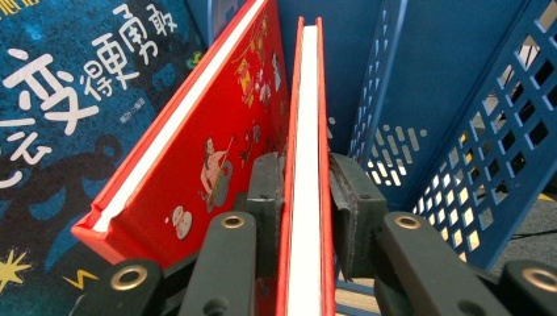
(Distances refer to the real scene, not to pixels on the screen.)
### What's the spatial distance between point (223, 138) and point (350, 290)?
6.9 inches

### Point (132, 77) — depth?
6.8 inches

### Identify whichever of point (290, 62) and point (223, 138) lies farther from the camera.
Point (290, 62)

